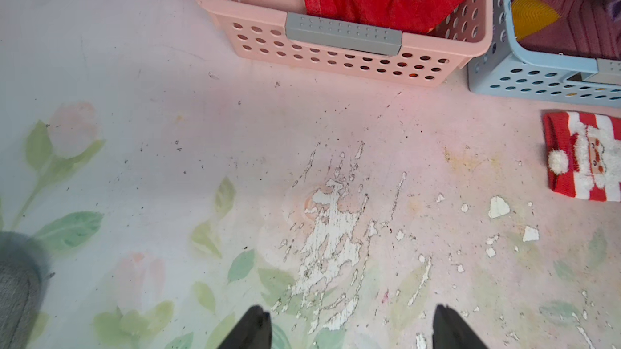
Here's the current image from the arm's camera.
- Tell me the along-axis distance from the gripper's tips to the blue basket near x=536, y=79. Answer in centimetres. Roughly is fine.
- Along the gripper's pointing direction, the blue basket near x=536, y=79 lies ahead of the fingertips by 19 centimetres.
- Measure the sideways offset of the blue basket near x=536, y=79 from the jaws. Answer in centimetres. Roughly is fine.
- Taken left-right from the claw, the blue basket near x=536, y=79 is located 16 centimetres right.
